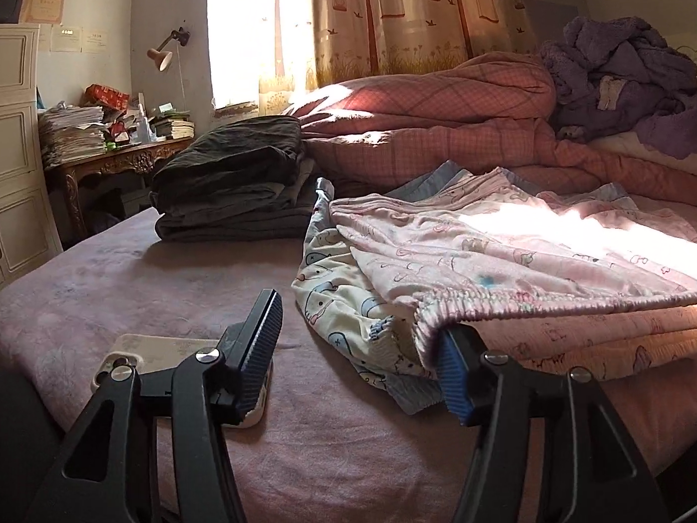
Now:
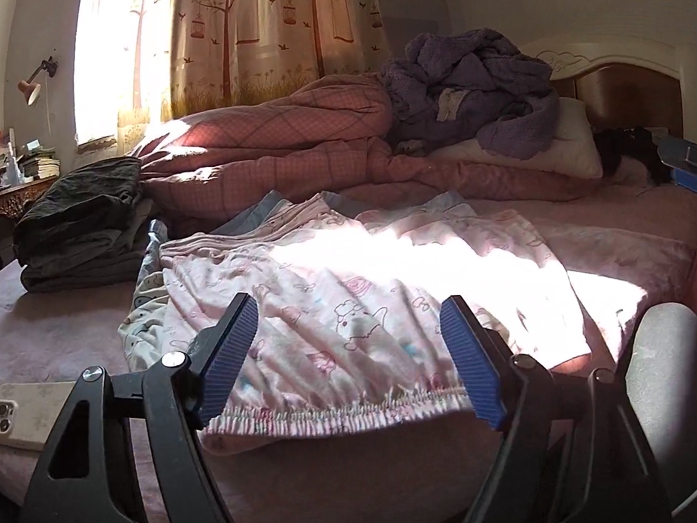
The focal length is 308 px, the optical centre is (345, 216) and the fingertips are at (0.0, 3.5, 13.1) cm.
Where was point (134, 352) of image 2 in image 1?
[328, 310]
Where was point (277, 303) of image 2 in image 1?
[486, 270]
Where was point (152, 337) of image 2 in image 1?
[343, 298]
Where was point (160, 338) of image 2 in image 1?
[358, 298]
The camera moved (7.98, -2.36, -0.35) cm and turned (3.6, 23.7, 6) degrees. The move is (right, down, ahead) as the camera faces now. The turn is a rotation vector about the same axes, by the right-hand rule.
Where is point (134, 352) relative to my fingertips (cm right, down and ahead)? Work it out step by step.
Match in image 1: (328, 310)
Lens distortion: too large to triangulate
Estimated depth ≈ 18.0 cm
Right of the camera ≈ -16.5 cm
Down from the camera ≈ 10.5 cm
Offset = (right, down, depth) − fingertips = (-16.5, 10.5, 18.0) − (0.0, 3.5, 13.1) = (-16.5, 7.0, 4.9) cm
Between the fingers? no
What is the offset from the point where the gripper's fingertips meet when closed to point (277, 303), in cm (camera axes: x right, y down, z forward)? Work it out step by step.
Match in image 1: (486, 270)
Lens distortion: too large to triangulate
Estimated depth ≈ 22.8 cm
Right of the camera ≈ -5.3 cm
Down from the camera ≈ 6.7 cm
Offset = (right, down, depth) − fingertips = (-5.3, 6.7, 22.8) − (0.0, 3.5, 13.1) = (-5.3, 3.2, 9.7) cm
Between the fingers? no
